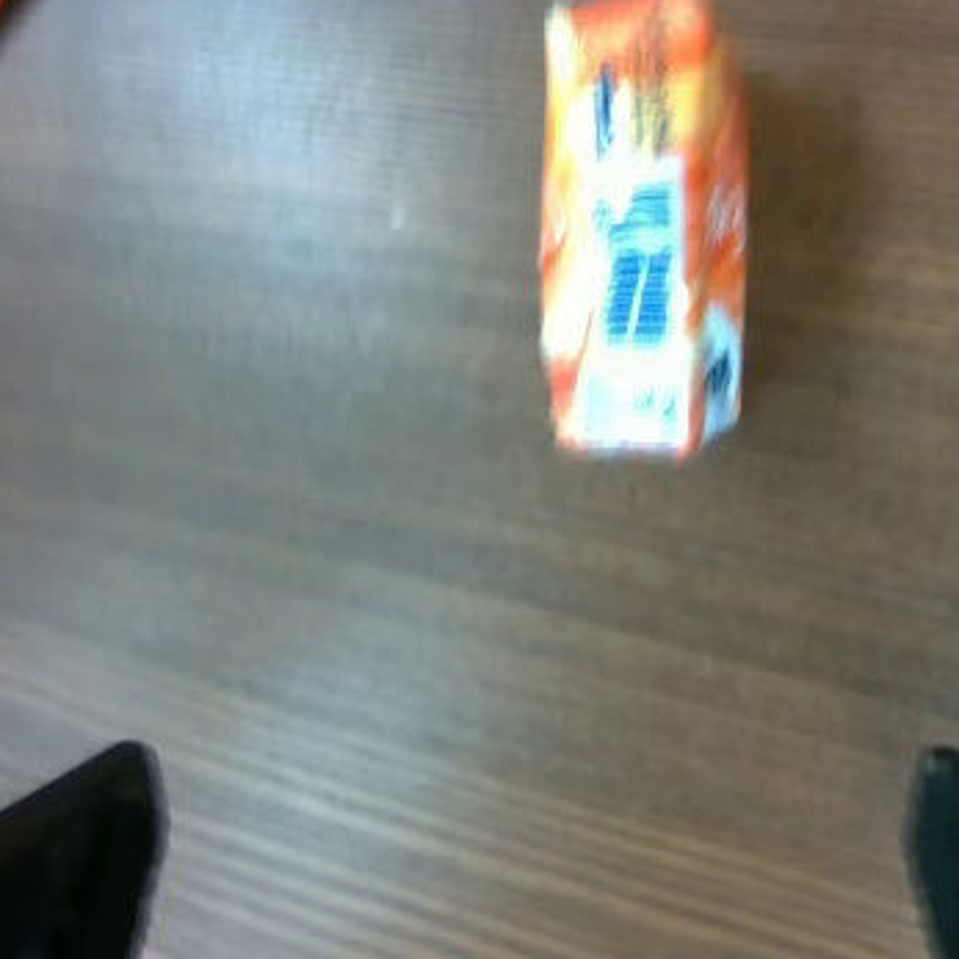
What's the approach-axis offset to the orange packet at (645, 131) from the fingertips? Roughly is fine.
3 in
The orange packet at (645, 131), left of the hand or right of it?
Right
